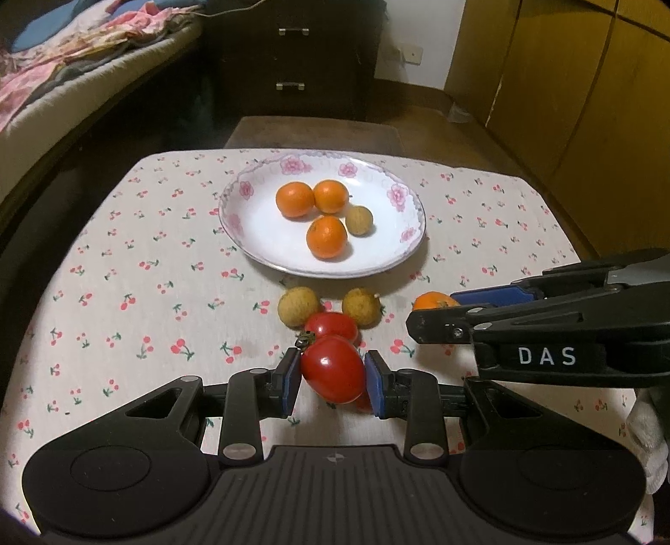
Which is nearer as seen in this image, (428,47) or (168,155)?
(168,155)

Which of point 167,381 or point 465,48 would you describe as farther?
point 465,48

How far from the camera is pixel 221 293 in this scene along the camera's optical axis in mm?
241

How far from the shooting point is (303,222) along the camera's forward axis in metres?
0.297

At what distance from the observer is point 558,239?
0.342 metres

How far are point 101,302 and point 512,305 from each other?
287mm

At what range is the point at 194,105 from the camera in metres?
0.784

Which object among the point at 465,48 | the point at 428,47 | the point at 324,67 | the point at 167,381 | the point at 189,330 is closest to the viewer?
the point at 167,381

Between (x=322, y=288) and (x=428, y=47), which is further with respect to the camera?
(x=428, y=47)

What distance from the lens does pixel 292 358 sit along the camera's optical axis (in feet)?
0.448

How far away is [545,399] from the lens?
20.4 cm

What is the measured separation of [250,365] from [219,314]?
0.159 feet

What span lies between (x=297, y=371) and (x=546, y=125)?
3.270ft

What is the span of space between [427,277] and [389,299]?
47 mm

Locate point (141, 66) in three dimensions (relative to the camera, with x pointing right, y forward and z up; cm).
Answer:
(-35.5, 41.2, 38.3)

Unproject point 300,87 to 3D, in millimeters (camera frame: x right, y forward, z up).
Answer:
(-115, 936, 619)

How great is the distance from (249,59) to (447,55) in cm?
92.1

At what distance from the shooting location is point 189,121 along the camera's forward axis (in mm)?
771

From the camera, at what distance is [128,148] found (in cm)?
43.3

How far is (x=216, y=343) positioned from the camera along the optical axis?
0.212m

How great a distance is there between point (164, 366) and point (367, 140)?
0.432 meters

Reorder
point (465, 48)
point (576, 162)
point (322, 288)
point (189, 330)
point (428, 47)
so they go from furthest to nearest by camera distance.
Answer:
point (428, 47) → point (465, 48) → point (576, 162) → point (322, 288) → point (189, 330)

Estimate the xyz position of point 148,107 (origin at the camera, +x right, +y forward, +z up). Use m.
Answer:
(-0.368, 0.489, 0.329)
